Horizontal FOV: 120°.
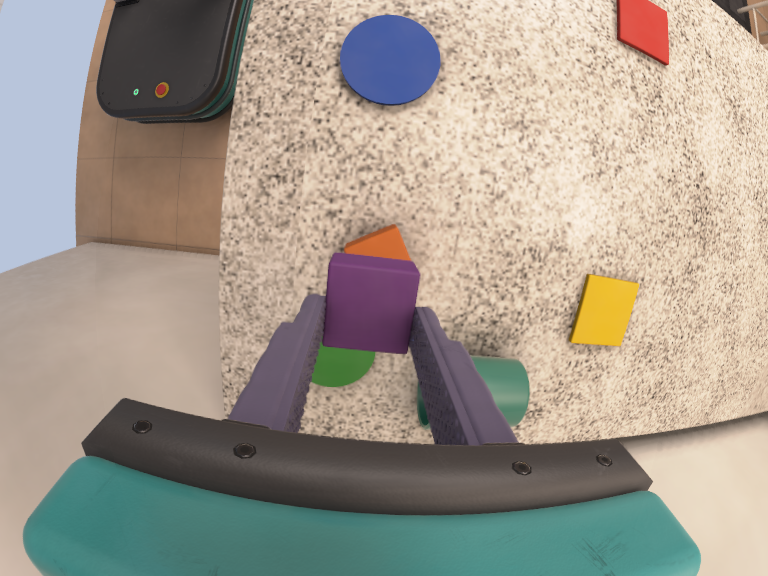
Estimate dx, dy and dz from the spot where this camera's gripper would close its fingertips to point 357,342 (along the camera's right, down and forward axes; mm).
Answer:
(-6, 12, -1)

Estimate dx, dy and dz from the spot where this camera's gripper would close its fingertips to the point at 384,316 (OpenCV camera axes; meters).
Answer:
(0.009, -0.003, -0.005)

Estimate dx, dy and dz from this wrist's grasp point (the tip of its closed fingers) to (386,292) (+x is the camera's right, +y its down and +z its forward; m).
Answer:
(0.010, -0.016, -0.009)

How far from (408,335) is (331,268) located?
0.189 ft

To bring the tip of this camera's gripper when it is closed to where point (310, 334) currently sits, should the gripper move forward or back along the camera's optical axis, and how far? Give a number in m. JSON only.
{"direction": "back", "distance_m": 0.058}

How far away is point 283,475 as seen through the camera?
61 mm

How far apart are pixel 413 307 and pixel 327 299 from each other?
0.05 m

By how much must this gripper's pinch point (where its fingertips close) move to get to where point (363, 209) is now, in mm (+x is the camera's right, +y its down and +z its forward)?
(-10, -90, 121)

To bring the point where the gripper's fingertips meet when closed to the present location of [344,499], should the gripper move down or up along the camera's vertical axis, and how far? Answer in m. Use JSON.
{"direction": "down", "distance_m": 0.019}

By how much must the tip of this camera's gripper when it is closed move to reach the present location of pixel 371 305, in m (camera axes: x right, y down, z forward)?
(0.002, -0.009, -0.007)

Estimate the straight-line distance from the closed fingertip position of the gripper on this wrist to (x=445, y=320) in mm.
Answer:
172

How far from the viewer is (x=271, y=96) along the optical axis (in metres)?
0.29

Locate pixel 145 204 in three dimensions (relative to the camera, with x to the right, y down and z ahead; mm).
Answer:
(-908, -318, 1171)

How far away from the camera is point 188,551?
39 millimetres

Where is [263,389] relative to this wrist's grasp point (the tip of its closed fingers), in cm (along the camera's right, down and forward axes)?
(-2.8, 1.2, -10.3)

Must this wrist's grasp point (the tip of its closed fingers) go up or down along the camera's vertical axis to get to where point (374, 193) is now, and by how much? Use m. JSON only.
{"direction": "up", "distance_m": 0.104}

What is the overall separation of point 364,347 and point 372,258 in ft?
0.17

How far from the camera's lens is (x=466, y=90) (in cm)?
30.0

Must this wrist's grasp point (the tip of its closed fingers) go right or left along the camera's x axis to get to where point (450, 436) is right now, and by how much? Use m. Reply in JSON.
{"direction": "right", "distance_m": 0.030}

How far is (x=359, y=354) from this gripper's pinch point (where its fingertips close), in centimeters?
16.1
